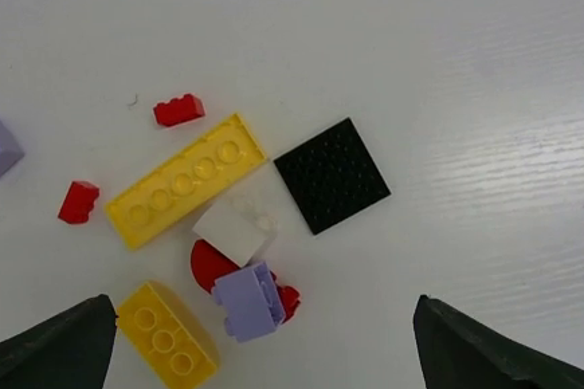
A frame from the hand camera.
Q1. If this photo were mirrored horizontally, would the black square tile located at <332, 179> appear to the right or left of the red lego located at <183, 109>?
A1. Left.

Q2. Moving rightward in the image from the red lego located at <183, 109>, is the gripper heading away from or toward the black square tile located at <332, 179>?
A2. Toward.

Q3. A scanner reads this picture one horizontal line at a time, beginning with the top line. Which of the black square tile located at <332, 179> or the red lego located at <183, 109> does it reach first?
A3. The red lego.

